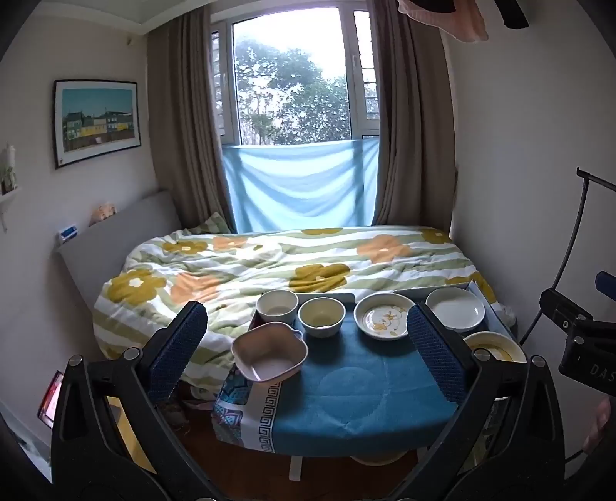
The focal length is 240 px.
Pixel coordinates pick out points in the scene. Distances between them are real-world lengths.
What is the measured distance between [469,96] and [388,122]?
0.556 m

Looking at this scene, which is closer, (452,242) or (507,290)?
(507,290)

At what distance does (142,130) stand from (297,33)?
1.349 m

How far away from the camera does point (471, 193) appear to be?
44.90 inches

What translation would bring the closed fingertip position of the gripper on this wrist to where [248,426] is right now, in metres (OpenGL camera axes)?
(-0.108, -0.306, -0.189)

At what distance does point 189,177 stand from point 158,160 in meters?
0.314

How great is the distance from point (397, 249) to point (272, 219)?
3.253 feet

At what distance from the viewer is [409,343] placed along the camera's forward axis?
488mm

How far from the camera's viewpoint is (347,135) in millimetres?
1561

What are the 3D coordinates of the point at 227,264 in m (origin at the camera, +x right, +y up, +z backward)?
(-0.423, -0.142, -1.192)

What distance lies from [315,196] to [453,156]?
102.1 cm

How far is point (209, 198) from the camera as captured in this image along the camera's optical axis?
1.701 m

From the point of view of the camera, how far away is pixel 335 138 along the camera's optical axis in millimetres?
1579

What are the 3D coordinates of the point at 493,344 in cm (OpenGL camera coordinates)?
(42.5, -24.4, -37.9)

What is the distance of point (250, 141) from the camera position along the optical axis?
5.341 feet

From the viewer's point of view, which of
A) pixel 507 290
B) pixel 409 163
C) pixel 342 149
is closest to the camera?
pixel 507 290

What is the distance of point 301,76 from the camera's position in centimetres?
140.9

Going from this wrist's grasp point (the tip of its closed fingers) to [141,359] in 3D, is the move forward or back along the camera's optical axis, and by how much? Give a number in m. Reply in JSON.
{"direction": "back", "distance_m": 0.071}

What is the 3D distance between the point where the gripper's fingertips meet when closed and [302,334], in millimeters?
467

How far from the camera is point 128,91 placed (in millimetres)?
1064

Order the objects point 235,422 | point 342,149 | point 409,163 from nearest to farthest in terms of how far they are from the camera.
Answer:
point 235,422 < point 409,163 < point 342,149

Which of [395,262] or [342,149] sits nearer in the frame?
[395,262]

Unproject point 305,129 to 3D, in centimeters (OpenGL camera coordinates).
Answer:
(-2.2, 76.5, -156.8)

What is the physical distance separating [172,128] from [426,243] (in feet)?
6.171

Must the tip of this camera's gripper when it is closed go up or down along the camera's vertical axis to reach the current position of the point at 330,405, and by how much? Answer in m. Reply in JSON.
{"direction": "down", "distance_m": 0.277}

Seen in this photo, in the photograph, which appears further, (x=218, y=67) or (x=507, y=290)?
(x=218, y=67)

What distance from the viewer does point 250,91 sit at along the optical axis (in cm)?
147.2
